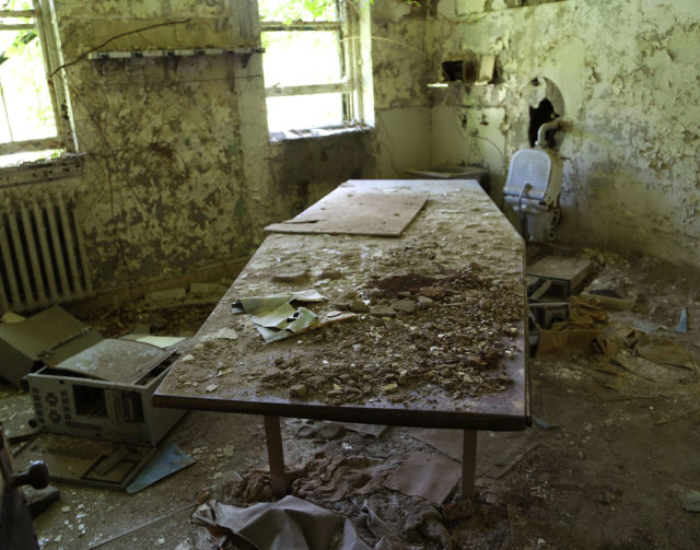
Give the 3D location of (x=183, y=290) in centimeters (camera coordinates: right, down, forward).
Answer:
(-128, 12, 439)

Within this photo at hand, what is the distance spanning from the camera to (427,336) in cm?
172

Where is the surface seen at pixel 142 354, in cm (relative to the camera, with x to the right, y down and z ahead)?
(-98, 38, 272)

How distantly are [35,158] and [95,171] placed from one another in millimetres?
369

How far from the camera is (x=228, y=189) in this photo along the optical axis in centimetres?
448

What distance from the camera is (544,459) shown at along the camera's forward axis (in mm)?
2352

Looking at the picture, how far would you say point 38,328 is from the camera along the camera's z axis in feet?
11.3

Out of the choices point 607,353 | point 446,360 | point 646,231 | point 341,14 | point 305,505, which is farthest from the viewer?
point 341,14

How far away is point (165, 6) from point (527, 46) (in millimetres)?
2604

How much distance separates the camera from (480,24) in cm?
457

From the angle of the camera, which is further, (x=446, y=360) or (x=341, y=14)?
(x=341, y=14)

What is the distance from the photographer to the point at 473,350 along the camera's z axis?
1.62m

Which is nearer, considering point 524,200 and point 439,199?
point 439,199

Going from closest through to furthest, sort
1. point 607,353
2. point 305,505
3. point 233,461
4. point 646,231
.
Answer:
point 305,505, point 233,461, point 607,353, point 646,231

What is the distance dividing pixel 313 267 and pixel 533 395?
1.31 m

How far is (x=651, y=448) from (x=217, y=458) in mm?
1833

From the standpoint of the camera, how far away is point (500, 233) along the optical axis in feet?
8.61

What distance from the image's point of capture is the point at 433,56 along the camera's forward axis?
200 inches

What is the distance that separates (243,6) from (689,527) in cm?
412

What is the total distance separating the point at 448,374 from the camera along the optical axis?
4.97 feet

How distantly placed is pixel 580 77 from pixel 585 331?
6.07 feet

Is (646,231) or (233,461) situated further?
(646,231)

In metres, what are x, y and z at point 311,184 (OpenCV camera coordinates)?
(-0.33, -0.77, 4.88)
